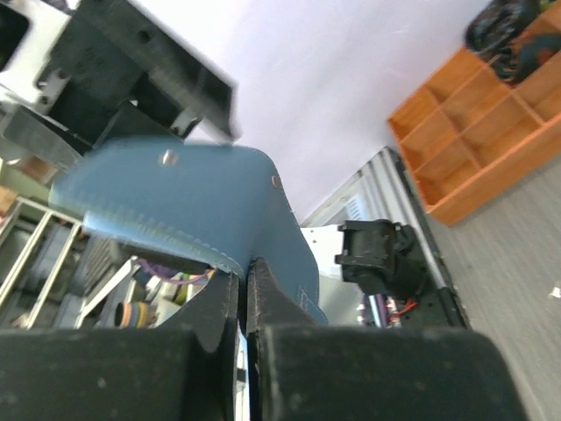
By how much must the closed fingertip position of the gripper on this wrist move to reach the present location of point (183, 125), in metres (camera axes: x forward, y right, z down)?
(0.108, -0.052, -0.078)

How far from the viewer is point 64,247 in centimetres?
380.1

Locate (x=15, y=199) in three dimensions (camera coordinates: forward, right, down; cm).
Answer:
(363.2, -269.8, -11.3)

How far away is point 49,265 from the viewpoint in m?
3.66

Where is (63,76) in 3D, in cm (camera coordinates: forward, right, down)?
(21.5, -12.8, -7.9)

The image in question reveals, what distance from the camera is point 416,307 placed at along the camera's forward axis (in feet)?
1.80

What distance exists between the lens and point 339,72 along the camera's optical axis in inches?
26.78

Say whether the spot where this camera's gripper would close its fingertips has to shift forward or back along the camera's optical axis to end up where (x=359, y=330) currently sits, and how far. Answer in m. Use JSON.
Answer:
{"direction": "back", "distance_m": 0.114}

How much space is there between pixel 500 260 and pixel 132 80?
1.554 feet

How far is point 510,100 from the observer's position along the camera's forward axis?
53.3 centimetres

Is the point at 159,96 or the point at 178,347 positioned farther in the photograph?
the point at 159,96

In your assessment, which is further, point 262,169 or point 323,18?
point 323,18

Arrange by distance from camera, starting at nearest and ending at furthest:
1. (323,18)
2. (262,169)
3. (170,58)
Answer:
1. (262,169)
2. (170,58)
3. (323,18)

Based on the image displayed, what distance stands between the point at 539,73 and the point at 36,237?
4.28 m

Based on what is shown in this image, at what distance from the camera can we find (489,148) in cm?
56.7

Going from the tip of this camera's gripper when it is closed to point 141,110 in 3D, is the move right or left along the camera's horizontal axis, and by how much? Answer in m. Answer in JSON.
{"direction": "left", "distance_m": 0.075}

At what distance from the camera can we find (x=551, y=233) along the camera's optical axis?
18.06 inches

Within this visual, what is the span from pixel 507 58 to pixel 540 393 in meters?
0.41

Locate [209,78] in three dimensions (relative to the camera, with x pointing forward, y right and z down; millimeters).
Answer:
(231, -44, -81)

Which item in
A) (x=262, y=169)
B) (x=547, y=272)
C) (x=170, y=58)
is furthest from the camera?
(x=547, y=272)

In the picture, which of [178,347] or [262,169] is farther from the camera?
[262,169]

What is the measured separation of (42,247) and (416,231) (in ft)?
13.46

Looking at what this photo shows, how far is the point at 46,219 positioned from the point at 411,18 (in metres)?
4.21

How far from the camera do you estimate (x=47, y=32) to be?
203 millimetres

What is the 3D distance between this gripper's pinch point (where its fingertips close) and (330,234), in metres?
0.38

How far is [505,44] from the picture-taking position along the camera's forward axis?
55.5 centimetres
